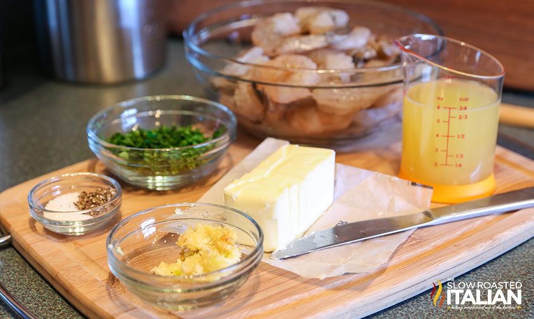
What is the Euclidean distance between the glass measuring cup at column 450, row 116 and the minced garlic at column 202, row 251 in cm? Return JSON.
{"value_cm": 17.9}
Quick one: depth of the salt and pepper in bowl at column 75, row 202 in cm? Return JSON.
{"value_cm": 55.8}
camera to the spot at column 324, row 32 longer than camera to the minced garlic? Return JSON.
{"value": true}
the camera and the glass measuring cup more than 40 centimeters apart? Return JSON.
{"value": true}
